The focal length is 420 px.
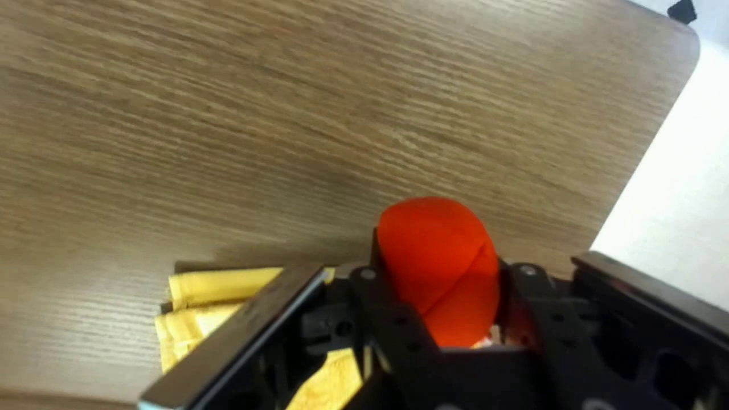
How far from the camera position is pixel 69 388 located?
9.53 inches

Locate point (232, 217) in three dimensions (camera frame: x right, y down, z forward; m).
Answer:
(-0.065, 0.006, 0.209)

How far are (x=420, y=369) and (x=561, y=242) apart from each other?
188 millimetres

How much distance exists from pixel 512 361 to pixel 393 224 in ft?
0.207

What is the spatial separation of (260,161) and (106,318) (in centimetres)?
12.4

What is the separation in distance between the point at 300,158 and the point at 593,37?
146mm

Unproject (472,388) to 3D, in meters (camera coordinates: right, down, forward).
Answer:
(0.022, 0.037, 0.084)

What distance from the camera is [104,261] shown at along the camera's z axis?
0.692 feet

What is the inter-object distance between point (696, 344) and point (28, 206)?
25.4 centimetres

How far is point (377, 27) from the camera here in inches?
7.03

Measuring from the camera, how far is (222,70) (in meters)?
0.179

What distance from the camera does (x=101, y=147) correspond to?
0.187 m

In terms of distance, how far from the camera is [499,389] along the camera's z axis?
0.083m

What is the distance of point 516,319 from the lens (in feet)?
0.377

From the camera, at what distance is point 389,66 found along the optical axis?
0.610 ft

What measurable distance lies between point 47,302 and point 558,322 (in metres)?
0.243

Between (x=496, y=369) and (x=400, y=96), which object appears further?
(x=400, y=96)

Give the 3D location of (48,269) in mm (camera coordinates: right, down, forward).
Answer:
(-158, 32, 210)

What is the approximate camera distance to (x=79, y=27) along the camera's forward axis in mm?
167

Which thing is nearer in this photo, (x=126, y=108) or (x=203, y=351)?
(x=203, y=351)

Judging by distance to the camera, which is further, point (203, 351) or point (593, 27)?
point (593, 27)
